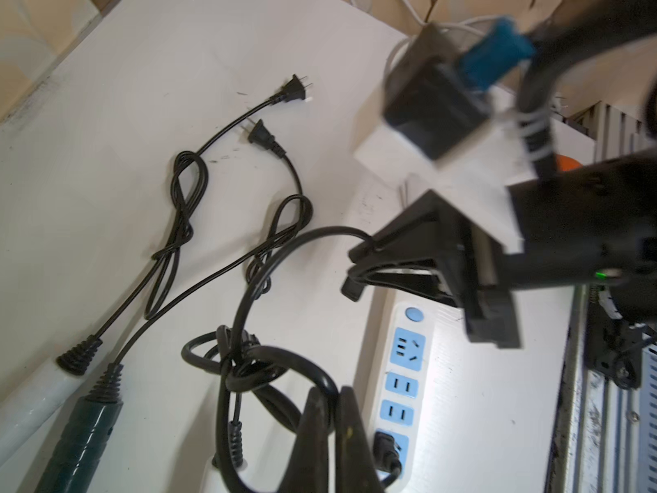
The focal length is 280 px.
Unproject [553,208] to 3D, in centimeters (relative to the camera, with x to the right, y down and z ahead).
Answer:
(10.8, -1.7, 13.1)

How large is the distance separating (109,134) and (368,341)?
14.36 inches

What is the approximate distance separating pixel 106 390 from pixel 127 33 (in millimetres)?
392

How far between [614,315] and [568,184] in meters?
0.35

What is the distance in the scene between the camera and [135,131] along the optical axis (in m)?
0.32

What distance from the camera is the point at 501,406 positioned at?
31.0 centimetres

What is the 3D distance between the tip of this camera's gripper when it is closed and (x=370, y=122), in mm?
100

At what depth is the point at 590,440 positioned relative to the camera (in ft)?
1.03

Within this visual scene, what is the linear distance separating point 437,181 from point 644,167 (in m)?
0.10

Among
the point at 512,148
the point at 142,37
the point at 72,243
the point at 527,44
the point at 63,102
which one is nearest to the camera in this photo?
the point at 527,44

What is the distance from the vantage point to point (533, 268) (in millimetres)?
133

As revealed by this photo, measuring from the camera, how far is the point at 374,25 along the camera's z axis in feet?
1.38

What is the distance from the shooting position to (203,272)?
29.5 cm

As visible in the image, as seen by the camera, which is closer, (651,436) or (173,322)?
(173,322)

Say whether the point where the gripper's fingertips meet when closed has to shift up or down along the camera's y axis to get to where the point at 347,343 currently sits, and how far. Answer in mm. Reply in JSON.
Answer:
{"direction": "down", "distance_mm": 49}

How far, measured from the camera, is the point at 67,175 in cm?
29.6

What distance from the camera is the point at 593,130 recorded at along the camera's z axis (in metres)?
0.45

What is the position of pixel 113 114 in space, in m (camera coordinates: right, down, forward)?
(-0.249, -0.144, 0.321)

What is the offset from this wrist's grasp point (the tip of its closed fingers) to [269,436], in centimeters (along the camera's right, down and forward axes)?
(-5.8, 12.1, 17.1)

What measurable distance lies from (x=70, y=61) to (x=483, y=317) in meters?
0.49

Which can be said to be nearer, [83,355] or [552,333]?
[83,355]

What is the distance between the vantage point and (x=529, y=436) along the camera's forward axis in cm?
30.7

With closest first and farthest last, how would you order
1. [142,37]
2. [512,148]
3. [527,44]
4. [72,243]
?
[527,44]
[512,148]
[72,243]
[142,37]

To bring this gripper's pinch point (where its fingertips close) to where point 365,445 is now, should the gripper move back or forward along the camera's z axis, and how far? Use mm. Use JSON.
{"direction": "back", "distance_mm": 26}

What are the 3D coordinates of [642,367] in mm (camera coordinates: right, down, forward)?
(401, 144, 346)

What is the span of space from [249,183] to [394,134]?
254 millimetres
